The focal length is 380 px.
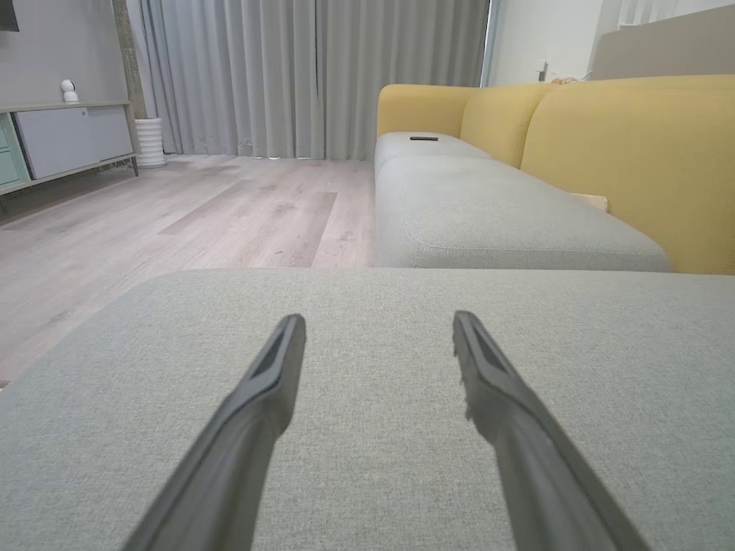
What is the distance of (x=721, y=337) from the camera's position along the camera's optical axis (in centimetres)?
34.6

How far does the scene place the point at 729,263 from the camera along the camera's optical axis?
0.665 m

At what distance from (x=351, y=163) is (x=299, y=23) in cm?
126.9

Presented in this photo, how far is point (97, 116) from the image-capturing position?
2.325 metres

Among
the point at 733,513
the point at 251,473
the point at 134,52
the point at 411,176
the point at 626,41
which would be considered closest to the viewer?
the point at 251,473

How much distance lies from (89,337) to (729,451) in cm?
54.0

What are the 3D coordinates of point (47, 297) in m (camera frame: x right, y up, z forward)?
(-1.003, -0.068, 1.157)

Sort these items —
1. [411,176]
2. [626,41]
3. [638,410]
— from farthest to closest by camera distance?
[626,41] > [411,176] > [638,410]

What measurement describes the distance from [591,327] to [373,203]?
198.6 centimetres

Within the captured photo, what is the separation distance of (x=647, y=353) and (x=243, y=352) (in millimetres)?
358

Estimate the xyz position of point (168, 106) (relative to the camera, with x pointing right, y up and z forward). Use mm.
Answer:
(-1902, 1619, 3635)

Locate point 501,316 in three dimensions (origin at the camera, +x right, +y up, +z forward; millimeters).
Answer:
(137, -42, 376)

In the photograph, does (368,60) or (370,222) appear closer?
(370,222)

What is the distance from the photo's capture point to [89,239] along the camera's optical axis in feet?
5.260

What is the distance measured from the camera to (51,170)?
78.34 inches

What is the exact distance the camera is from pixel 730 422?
252 mm

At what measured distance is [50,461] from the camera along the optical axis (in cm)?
23.0

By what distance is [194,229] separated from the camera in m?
1.749

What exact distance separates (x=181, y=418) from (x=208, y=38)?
4.064 meters

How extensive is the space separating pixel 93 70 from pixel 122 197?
1261mm

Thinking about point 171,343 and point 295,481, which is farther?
point 171,343

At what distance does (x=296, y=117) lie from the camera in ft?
12.082

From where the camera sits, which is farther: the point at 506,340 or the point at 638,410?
the point at 506,340
